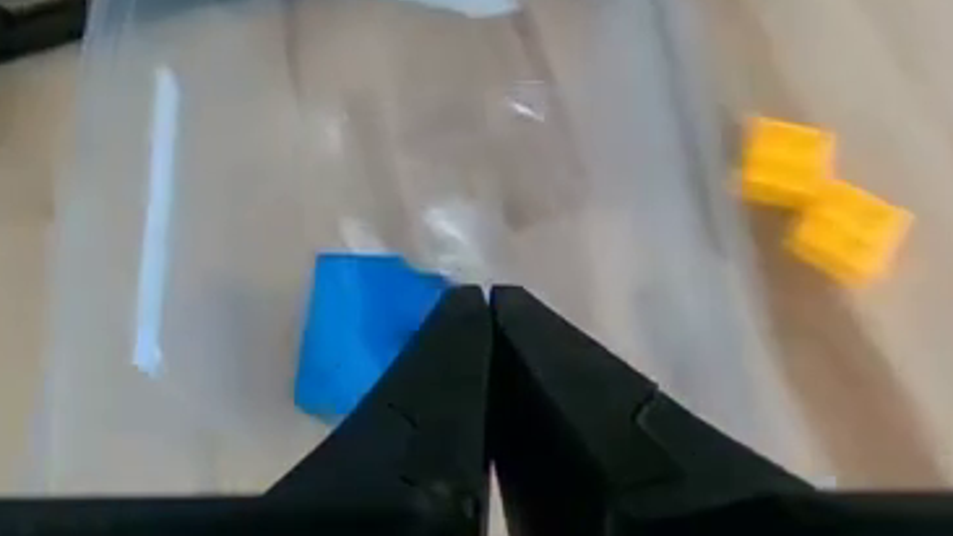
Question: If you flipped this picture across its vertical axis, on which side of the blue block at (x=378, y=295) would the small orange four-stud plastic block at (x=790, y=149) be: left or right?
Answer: Left.

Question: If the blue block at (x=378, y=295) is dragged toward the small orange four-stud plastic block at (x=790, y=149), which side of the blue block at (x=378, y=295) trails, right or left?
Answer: Left.

